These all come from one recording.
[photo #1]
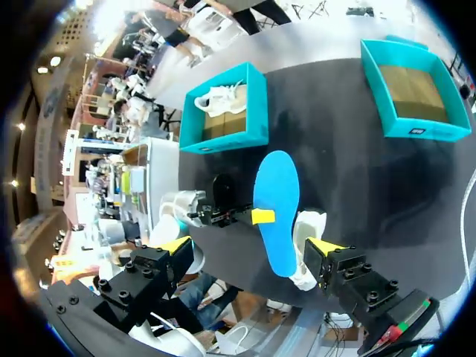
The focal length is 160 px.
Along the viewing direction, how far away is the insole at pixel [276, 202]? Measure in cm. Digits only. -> 27.4
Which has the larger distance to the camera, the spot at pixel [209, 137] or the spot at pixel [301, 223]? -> spot at pixel [209, 137]
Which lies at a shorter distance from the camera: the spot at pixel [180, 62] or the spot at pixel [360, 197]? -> spot at pixel [360, 197]
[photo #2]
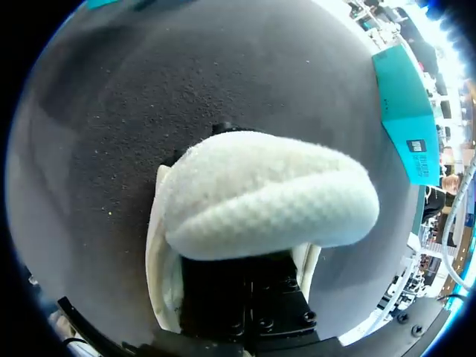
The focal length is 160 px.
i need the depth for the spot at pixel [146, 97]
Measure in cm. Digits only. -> 10.4
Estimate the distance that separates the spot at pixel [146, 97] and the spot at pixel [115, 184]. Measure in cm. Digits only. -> 8.3
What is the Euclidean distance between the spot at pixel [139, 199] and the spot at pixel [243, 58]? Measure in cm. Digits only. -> 17.4
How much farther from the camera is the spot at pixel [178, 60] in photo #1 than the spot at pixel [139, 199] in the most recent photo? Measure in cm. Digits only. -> 229.8
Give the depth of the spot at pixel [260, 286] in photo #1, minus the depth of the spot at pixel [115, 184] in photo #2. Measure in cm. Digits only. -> 46.3
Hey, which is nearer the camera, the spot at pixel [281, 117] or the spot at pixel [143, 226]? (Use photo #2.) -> spot at pixel [143, 226]
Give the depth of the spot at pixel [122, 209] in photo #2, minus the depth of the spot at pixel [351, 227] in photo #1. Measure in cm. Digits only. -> -29.0
